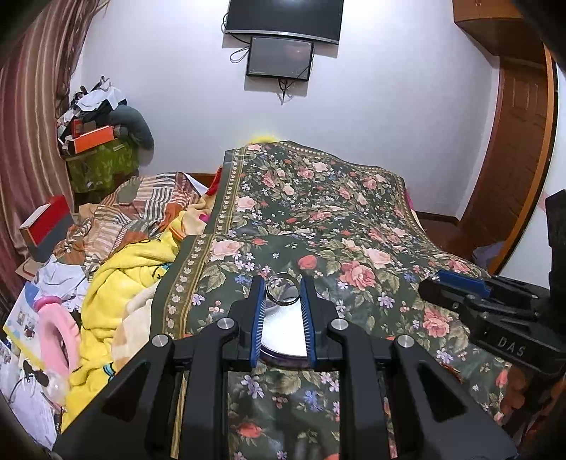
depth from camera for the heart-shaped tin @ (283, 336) 21.2 cm
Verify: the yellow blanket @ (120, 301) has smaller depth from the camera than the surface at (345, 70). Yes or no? Yes
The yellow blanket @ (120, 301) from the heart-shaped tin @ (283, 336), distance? 27.8 cm
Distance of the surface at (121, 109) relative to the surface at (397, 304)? 163.8 cm
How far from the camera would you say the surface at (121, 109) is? 94.7 cm
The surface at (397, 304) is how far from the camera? 27.3 cm
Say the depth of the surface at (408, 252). 42.7 cm
